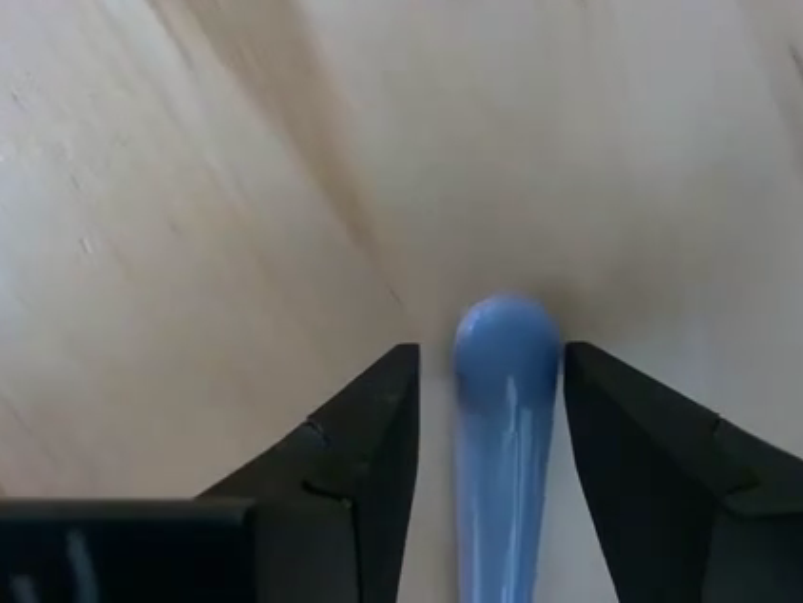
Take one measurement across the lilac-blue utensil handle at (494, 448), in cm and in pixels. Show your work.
True size ~ 1.8 cm
Edge pixels: (455, 448), (548, 448)
Size in pixels = 548 - 455 = 93 px
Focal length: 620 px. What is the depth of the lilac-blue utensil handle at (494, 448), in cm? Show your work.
Distance from the camera = focal length * true size / size in pixels = 620 * 1.8 / 93 = 12.0 cm
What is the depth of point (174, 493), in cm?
12.3
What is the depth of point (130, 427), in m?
0.119
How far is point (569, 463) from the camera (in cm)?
12.1
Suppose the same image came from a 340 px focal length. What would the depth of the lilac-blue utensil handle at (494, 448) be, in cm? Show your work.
Distance from the camera = focal length * true size / size in pixels = 340 * 1.8 / 93 = 6.6 cm
